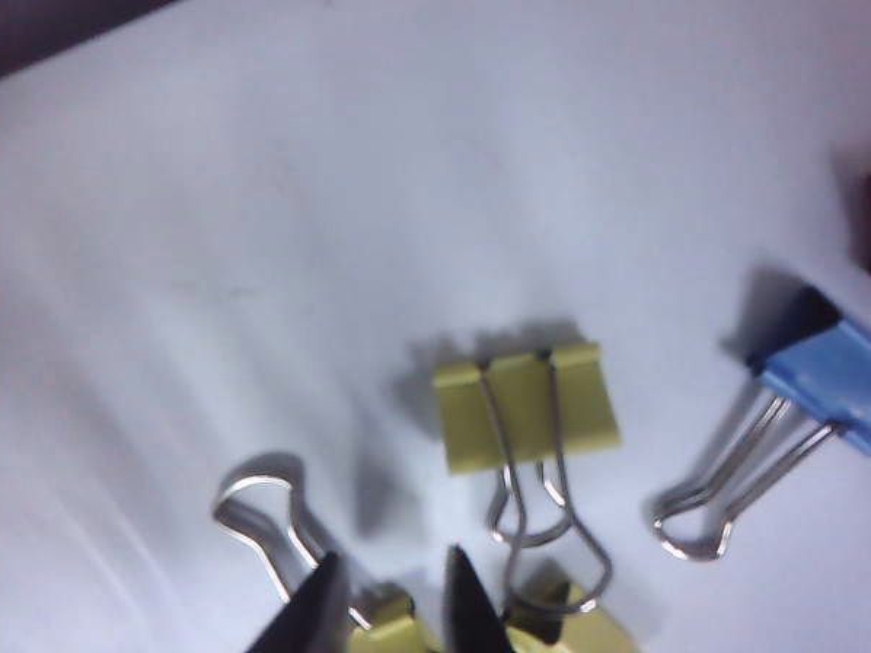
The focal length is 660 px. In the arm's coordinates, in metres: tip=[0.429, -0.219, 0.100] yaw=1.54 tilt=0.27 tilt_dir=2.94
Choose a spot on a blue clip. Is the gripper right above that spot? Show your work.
Blue clip: at (845, 385)
Going straight down, the gripper lands at: (403, 523)
Gap right in the image ≈ 0.064 m
Gap up in the image ≈ 0.027 m
Image right, in the arm's axes = (cos(yaw), sin(yaw)) = (cos(1.54), sin(1.54)) = (0.031, 1.000)
Image up, in the arm's axes = (-sin(yaw), cos(yaw)) = (-1.000, 0.031)
Move = gap right × image right + gap up × image up = 0.064 × (0.031, 1.000) + 0.027 × (-1.000, 0.031) = (-0.025, 0.065) m
Target = tip + move = (0.429, -0.219) + (-0.025, 0.065) = (0.404, -0.154) m
Length of the move = √((-0.025)² + 0.065²) = 0.070 m
Lined up (within 0.02 m)? 0.070 ≥ 0.02, so no
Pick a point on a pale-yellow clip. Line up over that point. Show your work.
Pale-yellow clip: at (388, 627)
Going straight down, the gripper lands at: (403, 523)
Gap right in the image ≈ -0.002 m
Gap up in the image ≈ -0.018 m
Image right, in the arm's axes = (cos(yaw), sin(yaw)) = (cos(1.54), sin(1.54)) = (0.031, 1.000)
Image up, in the arm's axes = (-sin(yaw), cos(yaw)) = (-1.000, 0.031)
Move = gap right × image right + gap up × image up = -0.002 × (0.031, 1.000) + (-0.018) × (-1.000, 0.031) = (0.018, -0.003) m
Target = tip + move = (0.429, -0.219) + (0.018, -0.003) = (0.447, -0.222) m
Length of the move = √(0.018² + (-0.003)²) = 0.018 m
Lined up before moving (within 0.02 m)? 0.018 < 0.02, so yes
